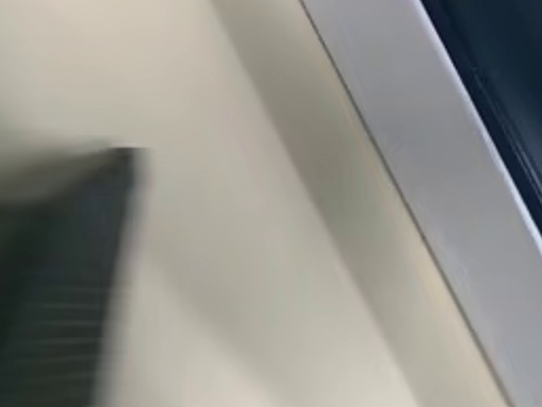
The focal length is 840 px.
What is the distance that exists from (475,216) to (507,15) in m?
0.04

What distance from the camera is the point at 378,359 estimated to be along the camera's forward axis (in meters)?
0.13

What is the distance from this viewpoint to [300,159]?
13.2cm

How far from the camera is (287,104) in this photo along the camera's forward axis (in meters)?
0.13

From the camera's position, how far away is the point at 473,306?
14.0cm

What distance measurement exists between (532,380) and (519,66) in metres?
0.05

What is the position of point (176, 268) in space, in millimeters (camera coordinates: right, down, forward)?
(-12, 8, 109)

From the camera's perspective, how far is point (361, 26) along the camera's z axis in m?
0.13

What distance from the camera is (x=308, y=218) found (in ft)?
0.42

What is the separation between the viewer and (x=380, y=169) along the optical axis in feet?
0.48

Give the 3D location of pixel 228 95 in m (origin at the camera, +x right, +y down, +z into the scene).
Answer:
(-0.006, -0.016, 0.126)

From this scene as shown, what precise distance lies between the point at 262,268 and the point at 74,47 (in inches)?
1.58

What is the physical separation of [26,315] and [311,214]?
6.7 cm

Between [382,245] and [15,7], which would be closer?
[15,7]

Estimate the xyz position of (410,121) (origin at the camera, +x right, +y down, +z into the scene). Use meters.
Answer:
(0.023, -0.014, 0.135)

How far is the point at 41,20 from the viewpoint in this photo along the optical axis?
0.354ft

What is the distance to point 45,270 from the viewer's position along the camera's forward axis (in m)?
0.07

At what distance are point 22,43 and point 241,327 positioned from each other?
4.7 cm

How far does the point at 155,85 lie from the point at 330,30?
37 mm
